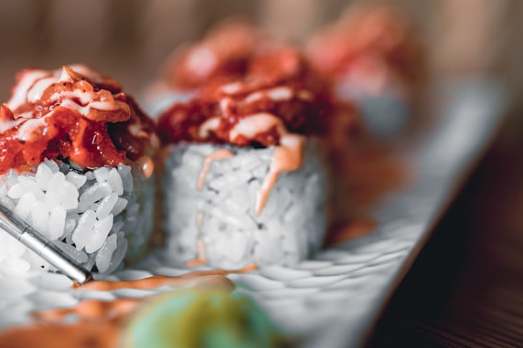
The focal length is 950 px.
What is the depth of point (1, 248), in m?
0.23
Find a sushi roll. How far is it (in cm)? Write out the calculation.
Pixel: (251, 167)
Endpoints: (204, 262), (303, 58)
Size in pixels = √((303 - 204)² + (262 - 58)²) = 227 px
Actual size ≈ 6.1 cm
Depth = focal length × actual size / size in pixels = 950 × 6.1 / 227 = 25.5 cm
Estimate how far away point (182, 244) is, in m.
0.25
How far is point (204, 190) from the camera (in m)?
0.25
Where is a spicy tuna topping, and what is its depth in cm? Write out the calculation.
Pixel: (257, 105)
Endpoints: (158, 127), (330, 90)
Size in pixels = √((330 - 158)² + (127 - 90)²) = 176 px
Actual size ≈ 4.8 cm
Depth = focal length × actual size / size in pixels = 950 × 4.8 / 176 = 25.9 cm
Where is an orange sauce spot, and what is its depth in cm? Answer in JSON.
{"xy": [38, 334], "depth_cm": 18.9}
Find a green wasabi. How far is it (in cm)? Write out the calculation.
Pixel: (202, 337)
Endpoints: (123, 339), (292, 339)
Size in pixels = 292 - 123 = 169 px
Actual size ≈ 3.1 cm
Depth = focal length × actual size / size in pixels = 950 × 3.1 / 169 = 17.4 cm
